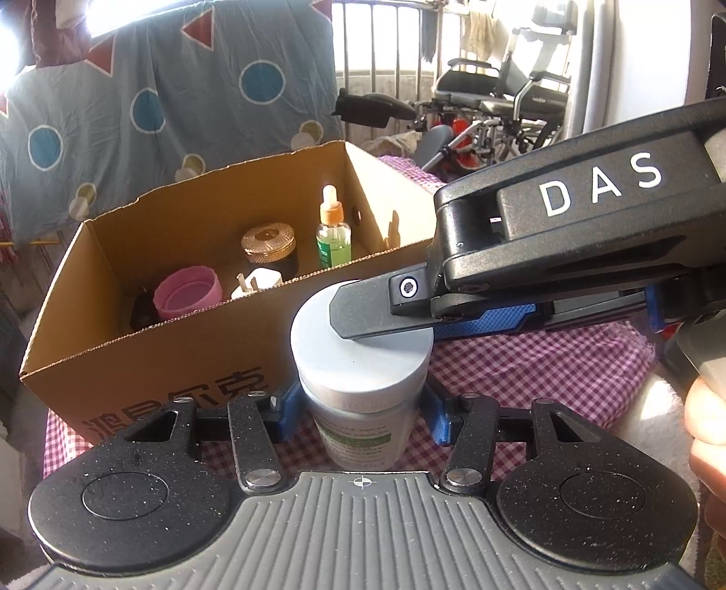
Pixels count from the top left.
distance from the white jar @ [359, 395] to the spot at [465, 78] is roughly one hundred sixty-one centimetres
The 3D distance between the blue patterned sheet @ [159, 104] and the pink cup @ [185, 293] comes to one hundred twenty-seven centimetres.
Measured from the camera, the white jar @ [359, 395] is ten centimetres away.
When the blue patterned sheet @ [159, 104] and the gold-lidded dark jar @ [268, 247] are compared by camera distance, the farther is the blue patterned sheet.
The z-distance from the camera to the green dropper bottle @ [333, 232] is thirty centimetres.
